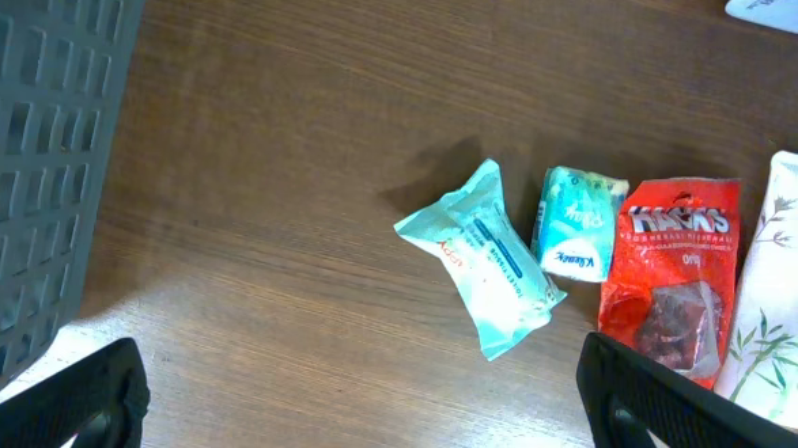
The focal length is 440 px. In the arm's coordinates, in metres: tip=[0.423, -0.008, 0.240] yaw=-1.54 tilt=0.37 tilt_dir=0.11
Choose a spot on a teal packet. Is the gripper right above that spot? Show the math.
Teal packet: at (461, 230)
Spot straight below the gripper: (373, 220)
Gap right in the picture: about 0.061 m
Gap up in the picture: about 0.000 m
Picture right, in the arm's axes = (cos(yaw), sin(yaw)) = (cos(-1.54), sin(-1.54)) = (0.031, -1.000)
Picture up, in the arm's axes = (-sin(yaw), cos(yaw)) = (1.000, 0.031)
Move = gap right * picture right + gap up * picture up = 0.061 * (0.031, -1.000) + 0.000 * (1.000, 0.031) = (0.002, -0.061) m
Target = tip + move = (0.423, -0.008) + (0.002, -0.061) = (0.425, -0.069) m
Distance to move = sqrt(0.002^2 + (-0.061)^2) = 0.061 m
Lined up (within 0.02 m)? 0.061 >= 0.02, so no
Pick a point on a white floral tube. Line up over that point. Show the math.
White floral tube: at (757, 384)
Spot straight below the gripper: (373, 220)
Gap right in the picture: about 0.271 m
Gap up in the picture: about -0.105 m
Picture right, in the arm's axes = (cos(yaw), sin(yaw)) = (cos(-1.54), sin(-1.54)) = (0.031, -1.000)
Picture up, in the arm's axes = (-sin(yaw), cos(yaw)) = (1.000, 0.031)
Move = gap right * picture right + gap up * picture up = 0.271 * (0.031, -1.000) + (-0.105) * (1.000, 0.031) = (-0.097, -0.274) m
Target = tip + move = (0.423, -0.008) + (-0.097, -0.274) = (0.326, -0.282) m
Distance to move = sqrt((-0.097)^2 + (-0.274)^2) = 0.291 m
Lined up to begin with (within 0.02 m)? 0.291 >= 0.02, so no
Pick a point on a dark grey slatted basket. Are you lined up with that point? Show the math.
Dark grey slatted basket: at (34, 18)
Spot straight below the gripper: (373, 220)
Gap right in the picture: about -0.165 m
Gap up in the picture: about 0.112 m
Picture right, in the arm's axes = (cos(yaw), sin(yaw)) = (cos(-1.54), sin(-1.54)) = (0.031, -1.000)
Picture up, in the arm's axes = (-sin(yaw), cos(yaw)) = (1.000, 0.031)
Move = gap right * picture right + gap up * picture up = -0.165 * (0.031, -1.000) + 0.112 * (1.000, 0.031) = (0.107, 0.168) m
Target = tip + move = (0.423, -0.008) + (0.107, 0.168) = (0.530, 0.160) m
Distance to move = sqrt(0.107^2 + 0.168^2) = 0.199 m
Lined up (within 0.02 m)? 0.199 >= 0.02, so no
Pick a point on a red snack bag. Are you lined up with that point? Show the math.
Red snack bag: at (669, 285)
Spot straight below the gripper: (373, 220)
Gap right in the picture: about 0.208 m
Gap up in the picture: about -0.037 m
Picture right, in the arm's axes = (cos(yaw), sin(yaw)) = (cos(-1.54), sin(-1.54)) = (0.031, -1.000)
Picture up, in the arm's axes = (-sin(yaw), cos(yaw)) = (1.000, 0.031)
Move = gap right * picture right + gap up * picture up = 0.208 * (0.031, -1.000) + (-0.037) * (1.000, 0.031) = (-0.031, -0.209) m
Target = tip + move = (0.423, -0.008) + (-0.031, -0.209) = (0.392, -0.217) m
Distance to move = sqrt((-0.031)^2 + (-0.209)^2) = 0.211 m
Lined up (within 0.02 m)? 0.211 >= 0.02, so no
